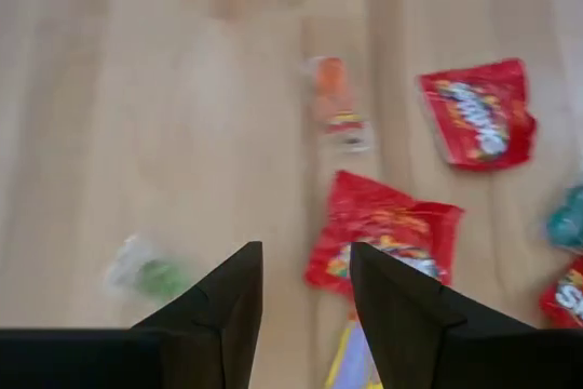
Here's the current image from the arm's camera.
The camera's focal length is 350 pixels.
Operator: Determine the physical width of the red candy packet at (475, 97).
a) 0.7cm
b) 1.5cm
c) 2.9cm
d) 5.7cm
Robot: d
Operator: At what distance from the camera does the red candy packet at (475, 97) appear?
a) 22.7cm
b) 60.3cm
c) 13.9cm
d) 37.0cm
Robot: a
